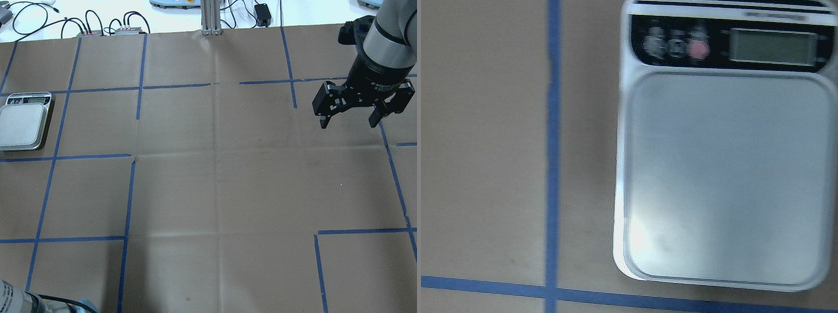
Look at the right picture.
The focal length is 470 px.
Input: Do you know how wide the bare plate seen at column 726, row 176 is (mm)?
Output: 153 mm
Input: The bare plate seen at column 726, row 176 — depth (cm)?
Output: 33.4 cm
